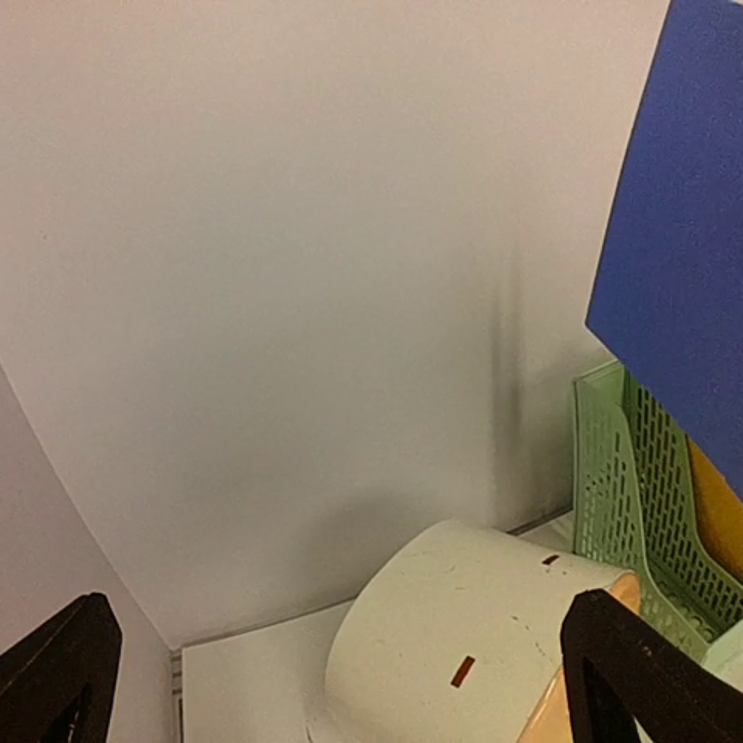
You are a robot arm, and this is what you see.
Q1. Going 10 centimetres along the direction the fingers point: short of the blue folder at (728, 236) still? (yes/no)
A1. Yes

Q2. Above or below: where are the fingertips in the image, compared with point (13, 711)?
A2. Above

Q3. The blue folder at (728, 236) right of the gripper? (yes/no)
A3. Yes

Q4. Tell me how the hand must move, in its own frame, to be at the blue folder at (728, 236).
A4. 24.3 centimetres to the right, 4.8 centimetres up and 20.9 centimetres forward

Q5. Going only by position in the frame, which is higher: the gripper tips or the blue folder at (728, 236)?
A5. The blue folder at (728, 236)

